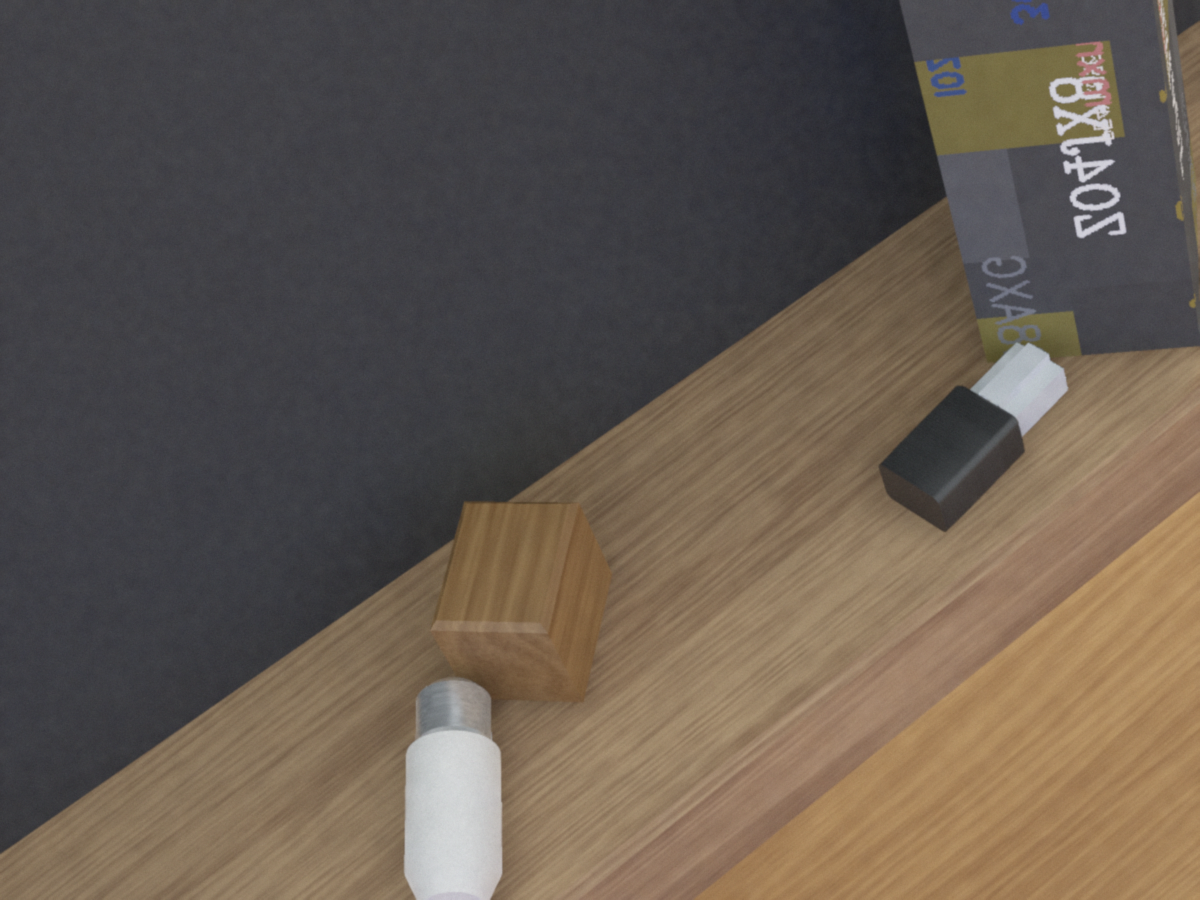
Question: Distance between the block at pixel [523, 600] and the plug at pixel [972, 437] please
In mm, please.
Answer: Approx. 90 millimetres.

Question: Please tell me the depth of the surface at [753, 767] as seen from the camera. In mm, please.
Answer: Approx. 483 millimetres.

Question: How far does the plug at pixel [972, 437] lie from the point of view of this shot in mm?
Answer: Approx. 495 millimetres.

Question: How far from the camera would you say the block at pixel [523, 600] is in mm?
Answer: Approx. 480 millimetres.

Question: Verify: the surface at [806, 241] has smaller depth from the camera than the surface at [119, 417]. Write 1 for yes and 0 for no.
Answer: 0

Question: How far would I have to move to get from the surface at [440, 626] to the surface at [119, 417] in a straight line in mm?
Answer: Approx. 70 millimetres.

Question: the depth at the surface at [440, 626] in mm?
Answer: Approx. 483 millimetres.

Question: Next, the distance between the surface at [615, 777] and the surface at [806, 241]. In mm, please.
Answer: Approx. 119 millimetres.

